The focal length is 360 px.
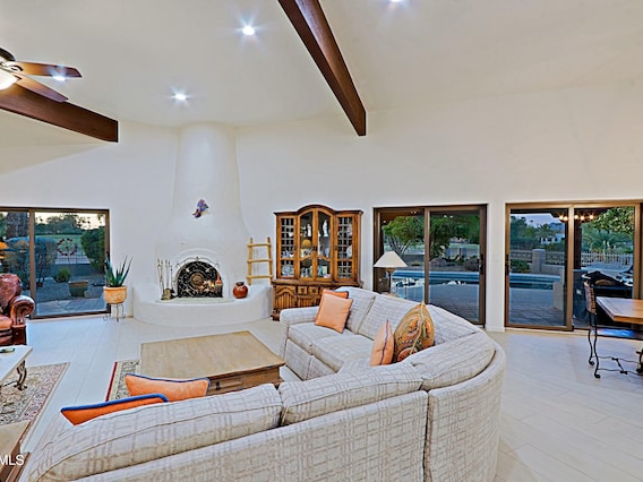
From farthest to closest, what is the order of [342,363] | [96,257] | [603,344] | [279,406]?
[96,257] > [603,344] > [342,363] > [279,406]

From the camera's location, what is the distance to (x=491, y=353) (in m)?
2.15

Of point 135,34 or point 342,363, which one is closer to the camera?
point 342,363

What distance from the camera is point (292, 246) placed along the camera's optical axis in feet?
20.6

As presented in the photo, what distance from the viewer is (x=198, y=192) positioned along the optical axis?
6.50 m

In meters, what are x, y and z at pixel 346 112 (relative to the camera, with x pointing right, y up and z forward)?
(0.36, 1.84, 5.10)

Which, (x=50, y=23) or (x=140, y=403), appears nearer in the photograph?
(x=140, y=403)

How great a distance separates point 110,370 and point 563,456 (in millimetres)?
4156

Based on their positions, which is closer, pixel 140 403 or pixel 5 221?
pixel 140 403

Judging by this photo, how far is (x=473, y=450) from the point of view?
1.86 metres

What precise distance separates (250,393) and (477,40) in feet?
13.3

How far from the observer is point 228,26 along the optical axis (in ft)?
11.2

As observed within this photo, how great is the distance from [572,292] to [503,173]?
208cm

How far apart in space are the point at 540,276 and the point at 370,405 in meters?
5.25

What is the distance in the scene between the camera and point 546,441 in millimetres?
2592

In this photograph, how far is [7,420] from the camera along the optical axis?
272 cm

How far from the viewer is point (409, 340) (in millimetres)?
2294

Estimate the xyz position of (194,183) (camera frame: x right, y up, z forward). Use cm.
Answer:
(-238, 107, 652)

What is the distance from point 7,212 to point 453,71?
710cm

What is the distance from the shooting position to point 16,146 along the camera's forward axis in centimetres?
550

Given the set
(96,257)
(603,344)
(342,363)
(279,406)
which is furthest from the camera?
(96,257)

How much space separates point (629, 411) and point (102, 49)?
6087mm

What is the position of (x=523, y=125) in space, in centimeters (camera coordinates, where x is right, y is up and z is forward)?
(295, 170, 534)
